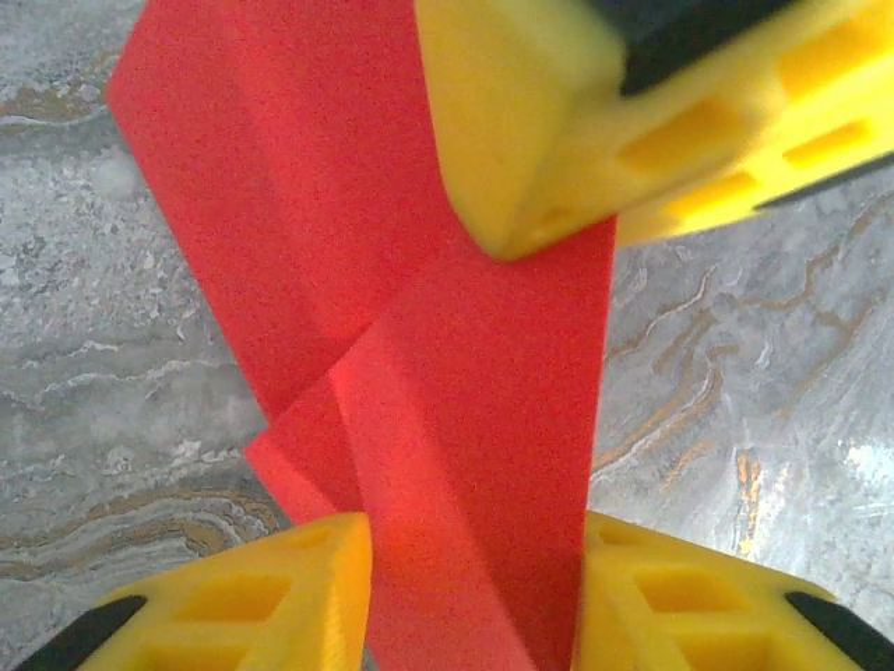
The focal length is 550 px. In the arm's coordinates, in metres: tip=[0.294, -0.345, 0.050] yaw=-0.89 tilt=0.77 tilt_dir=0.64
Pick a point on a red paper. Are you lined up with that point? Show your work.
Red paper: at (461, 393)
Where the gripper would land if lowered vertically: (461, 542)
Offset right in the picture ≈ -0.001 m
Offset up in the picture ≈ 0.021 m
Picture right, in the arm's axes = (cos(yaw), sin(yaw)) = (cos(-0.89), sin(-0.89)) = (0.629, -0.777)
Picture up, in the arm's axes = (-sin(yaw), cos(yaw)) = (0.777, 0.629)
Move = offset right × picture right + offset up × picture up = -0.001 × (0.629, -0.777) + 0.021 × (0.777, 0.629) = (0.016, 0.014) m
Target = tip + move = (0.294, -0.345) + (0.016, 0.014) = (0.310, -0.331) m
Length of the move = √(0.016² + 0.014²) = 0.021 m
Lined up (within 0.02 m)? 0.021 ≥ 0.02, so no
